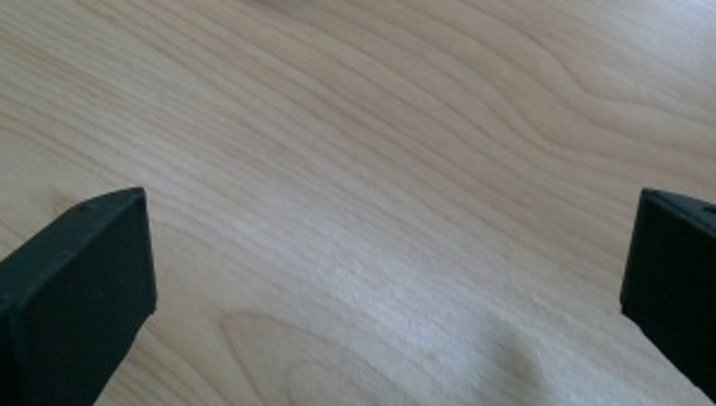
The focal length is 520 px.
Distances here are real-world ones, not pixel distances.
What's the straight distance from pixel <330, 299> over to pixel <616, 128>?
0.101 meters.

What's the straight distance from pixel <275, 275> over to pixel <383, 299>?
0.027 meters.

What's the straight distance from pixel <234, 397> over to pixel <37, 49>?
0.127 meters.

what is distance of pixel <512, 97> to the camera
0.162 meters.

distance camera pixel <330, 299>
0.128 meters.

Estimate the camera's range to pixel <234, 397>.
0.117 meters.

